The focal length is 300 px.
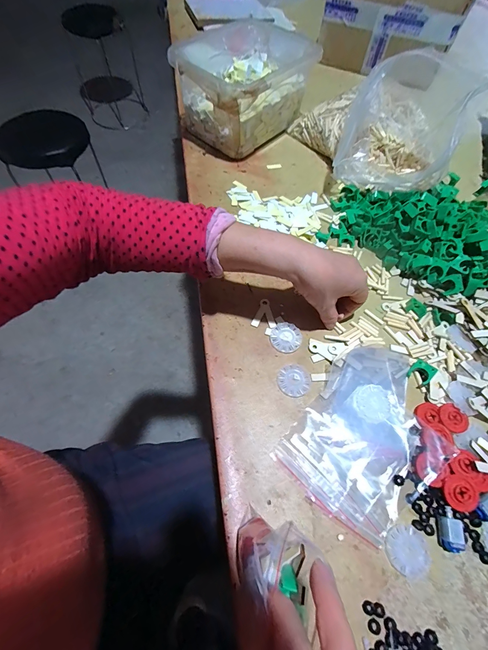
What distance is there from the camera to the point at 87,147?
0.958 meters

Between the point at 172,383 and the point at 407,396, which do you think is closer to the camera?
the point at 407,396

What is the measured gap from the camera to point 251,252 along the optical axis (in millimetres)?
294

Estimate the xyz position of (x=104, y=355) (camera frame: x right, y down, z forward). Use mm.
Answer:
(-517, 115, 1091)

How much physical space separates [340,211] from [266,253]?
0.274 metres

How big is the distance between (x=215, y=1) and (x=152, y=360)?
111.5cm

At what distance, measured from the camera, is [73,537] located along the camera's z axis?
23.8 cm

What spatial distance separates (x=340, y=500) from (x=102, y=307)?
3.705 feet

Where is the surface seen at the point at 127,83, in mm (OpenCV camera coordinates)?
(-704, -1458, 1784)

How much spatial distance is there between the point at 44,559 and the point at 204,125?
2.064 feet

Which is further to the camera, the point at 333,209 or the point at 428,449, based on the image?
the point at 333,209

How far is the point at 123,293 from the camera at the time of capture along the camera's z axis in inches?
47.88

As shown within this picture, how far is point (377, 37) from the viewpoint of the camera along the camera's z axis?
2.196 feet

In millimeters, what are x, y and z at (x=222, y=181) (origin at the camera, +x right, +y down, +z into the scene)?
(-37, -253, 520)

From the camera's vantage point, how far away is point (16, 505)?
21.1cm

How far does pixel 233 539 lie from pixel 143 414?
837 mm

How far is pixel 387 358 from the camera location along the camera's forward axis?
0.371m

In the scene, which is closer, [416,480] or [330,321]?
[416,480]

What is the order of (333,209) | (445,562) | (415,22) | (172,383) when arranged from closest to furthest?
(445,562) < (333,209) < (415,22) < (172,383)

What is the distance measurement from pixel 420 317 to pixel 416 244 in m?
0.108

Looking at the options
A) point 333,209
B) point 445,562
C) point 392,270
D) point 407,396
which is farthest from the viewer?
point 333,209

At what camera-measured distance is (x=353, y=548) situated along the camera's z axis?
27.7 centimetres

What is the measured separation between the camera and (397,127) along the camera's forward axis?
55.2 cm
